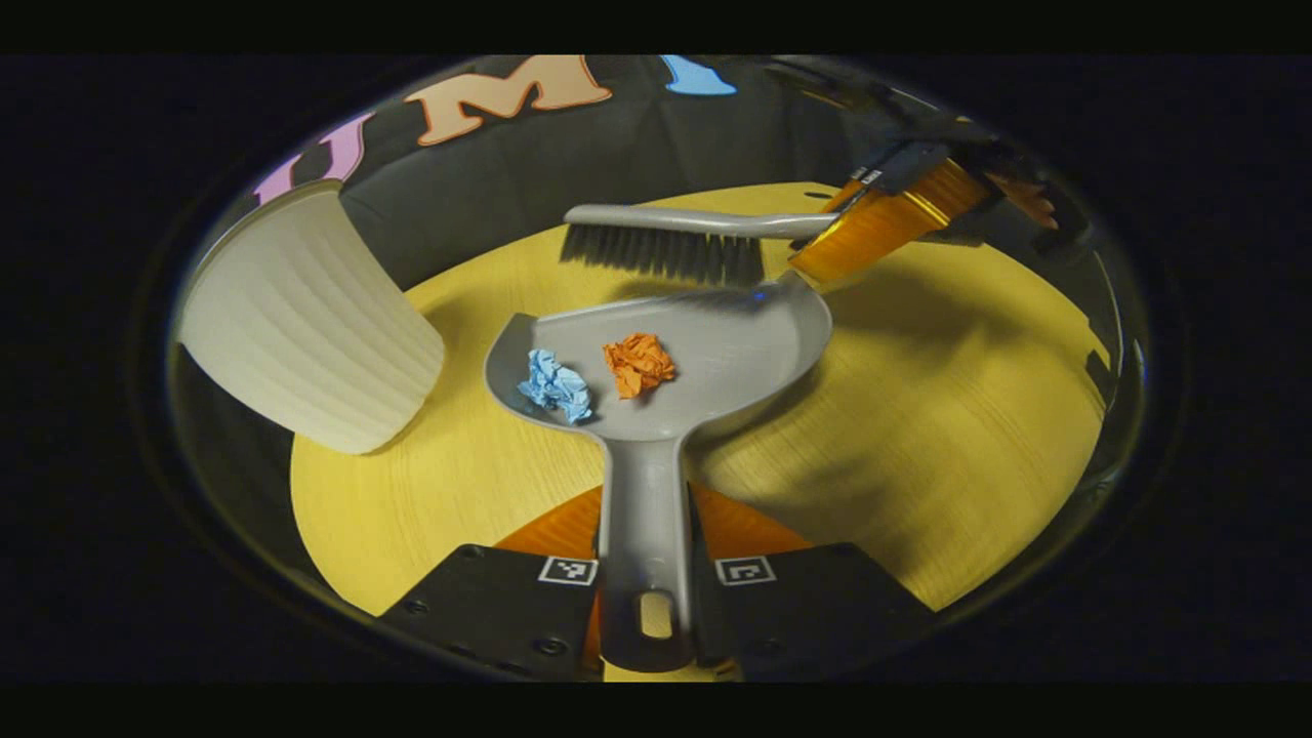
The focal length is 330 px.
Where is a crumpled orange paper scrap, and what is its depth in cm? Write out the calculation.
Pixel: (638, 363)
Edges: (613, 375), (667, 353)
Span in pixels = sqrt((667 - 613)^2 + (375 - 353)^2) = 58 px
Actual span ≈ 3.7 cm
Depth = focal length * actual span / span in pixels = 330 * 3.7 / 58 = 21.1 cm
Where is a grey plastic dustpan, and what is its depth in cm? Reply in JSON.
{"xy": [718, 359], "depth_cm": 20.9}
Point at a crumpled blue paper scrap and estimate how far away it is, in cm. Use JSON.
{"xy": [555, 384], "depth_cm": 20.0}
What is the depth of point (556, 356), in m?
0.233
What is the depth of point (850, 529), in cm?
12.5
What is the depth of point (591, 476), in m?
0.176
